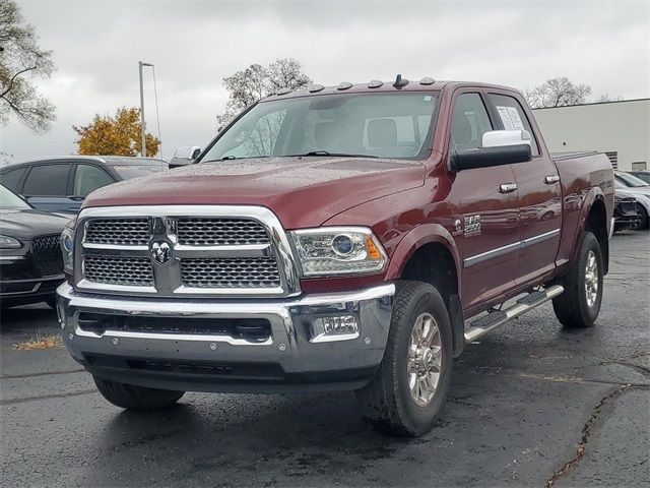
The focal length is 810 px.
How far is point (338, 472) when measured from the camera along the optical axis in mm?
3779

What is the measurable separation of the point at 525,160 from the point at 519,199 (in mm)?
690

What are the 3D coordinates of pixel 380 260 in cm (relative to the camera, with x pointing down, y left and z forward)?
(8, -26, 381)

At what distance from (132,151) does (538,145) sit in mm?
38899

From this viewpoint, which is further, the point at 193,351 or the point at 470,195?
the point at 470,195

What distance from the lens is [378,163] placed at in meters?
4.55

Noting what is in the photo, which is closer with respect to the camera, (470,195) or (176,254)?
(176,254)

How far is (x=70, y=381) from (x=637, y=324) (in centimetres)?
487

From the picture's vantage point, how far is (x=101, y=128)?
43906 mm

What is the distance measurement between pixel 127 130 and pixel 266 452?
4139 centimetres

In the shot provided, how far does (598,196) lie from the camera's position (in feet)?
23.2

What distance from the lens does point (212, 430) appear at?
14.6 ft

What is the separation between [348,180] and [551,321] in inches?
163

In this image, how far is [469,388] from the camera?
17.1ft

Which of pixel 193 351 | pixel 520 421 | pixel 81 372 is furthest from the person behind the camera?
pixel 81 372

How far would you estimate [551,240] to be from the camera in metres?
6.19

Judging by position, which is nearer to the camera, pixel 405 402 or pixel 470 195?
pixel 405 402

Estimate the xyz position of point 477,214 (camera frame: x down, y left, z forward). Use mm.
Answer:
(-183, -935, 4938)

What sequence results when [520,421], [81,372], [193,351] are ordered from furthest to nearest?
1. [81,372]
2. [520,421]
3. [193,351]

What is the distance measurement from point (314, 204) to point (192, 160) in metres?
2.13

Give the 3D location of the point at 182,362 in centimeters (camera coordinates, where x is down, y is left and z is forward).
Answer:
(56, 67, 379)

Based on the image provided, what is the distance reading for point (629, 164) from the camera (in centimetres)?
4903

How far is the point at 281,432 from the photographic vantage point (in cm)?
439
